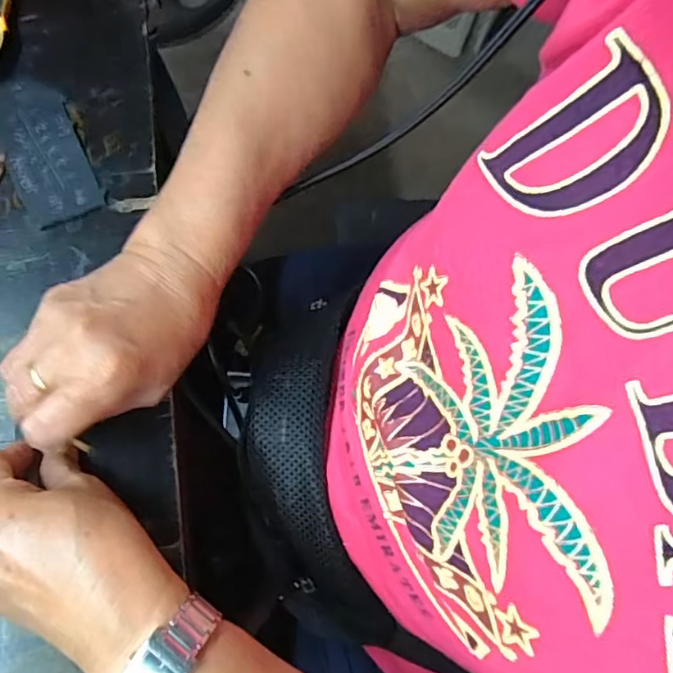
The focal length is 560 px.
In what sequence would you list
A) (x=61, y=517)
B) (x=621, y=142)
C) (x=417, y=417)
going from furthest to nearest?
(x=417, y=417) → (x=61, y=517) → (x=621, y=142)

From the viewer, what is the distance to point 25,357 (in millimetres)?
248

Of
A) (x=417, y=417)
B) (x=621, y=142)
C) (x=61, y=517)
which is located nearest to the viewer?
(x=621, y=142)

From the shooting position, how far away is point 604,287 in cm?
19.3

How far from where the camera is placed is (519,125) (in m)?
0.21

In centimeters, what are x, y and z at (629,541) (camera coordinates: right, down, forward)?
(8.1, 6.1, 17.3)

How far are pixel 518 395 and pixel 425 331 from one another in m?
0.05

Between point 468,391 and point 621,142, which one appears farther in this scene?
point 468,391

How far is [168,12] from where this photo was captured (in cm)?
131.0

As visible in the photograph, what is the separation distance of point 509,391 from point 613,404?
0.04m

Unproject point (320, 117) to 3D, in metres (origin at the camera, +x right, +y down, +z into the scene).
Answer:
(-0.014, -0.115, 0.321)

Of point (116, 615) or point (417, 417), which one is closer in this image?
point (116, 615)

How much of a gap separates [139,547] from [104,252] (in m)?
0.20

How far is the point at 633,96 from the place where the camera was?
188mm

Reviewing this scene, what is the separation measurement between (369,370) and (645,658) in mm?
145

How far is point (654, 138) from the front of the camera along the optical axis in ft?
0.60

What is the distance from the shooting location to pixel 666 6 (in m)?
0.18

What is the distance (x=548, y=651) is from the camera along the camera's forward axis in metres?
0.19

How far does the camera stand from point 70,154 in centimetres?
35.5

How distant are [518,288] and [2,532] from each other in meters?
0.22

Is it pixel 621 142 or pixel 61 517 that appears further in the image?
pixel 61 517

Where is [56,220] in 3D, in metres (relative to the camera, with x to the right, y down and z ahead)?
(-0.183, -0.073, 0.340)
